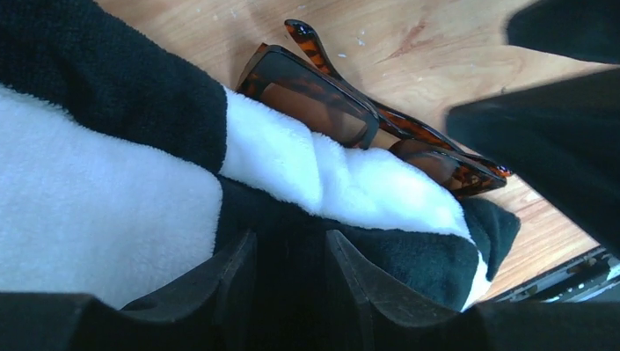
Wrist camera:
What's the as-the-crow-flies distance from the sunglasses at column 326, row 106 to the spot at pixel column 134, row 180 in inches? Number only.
3.5

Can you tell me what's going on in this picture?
A pair of sunglasses lies partly tucked behind a soft black and white cloth on a light brown surface, with dark gripper fingers at the bottom edge.

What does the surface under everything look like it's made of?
It looks like it's made of light brown wood.

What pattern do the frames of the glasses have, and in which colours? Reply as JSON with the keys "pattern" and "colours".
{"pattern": "mottled tortoiseshell", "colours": ["brown", "black"]}

